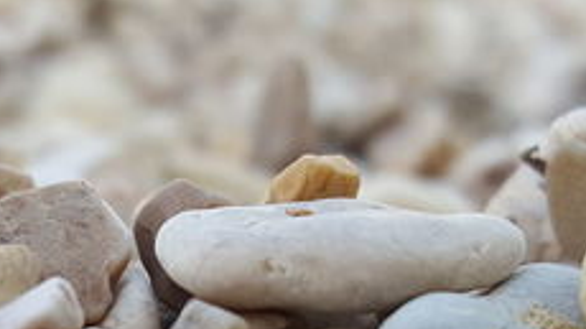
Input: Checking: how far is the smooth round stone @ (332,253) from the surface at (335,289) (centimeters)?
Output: 0.4
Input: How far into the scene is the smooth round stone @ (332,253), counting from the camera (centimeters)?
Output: 22.5
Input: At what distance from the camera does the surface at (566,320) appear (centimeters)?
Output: 23.5
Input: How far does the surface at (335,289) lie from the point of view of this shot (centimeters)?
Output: 22.6
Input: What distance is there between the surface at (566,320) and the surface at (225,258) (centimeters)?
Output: 4.2
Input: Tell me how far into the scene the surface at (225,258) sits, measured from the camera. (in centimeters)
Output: 22.5
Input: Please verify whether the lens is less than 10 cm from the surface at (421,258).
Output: no
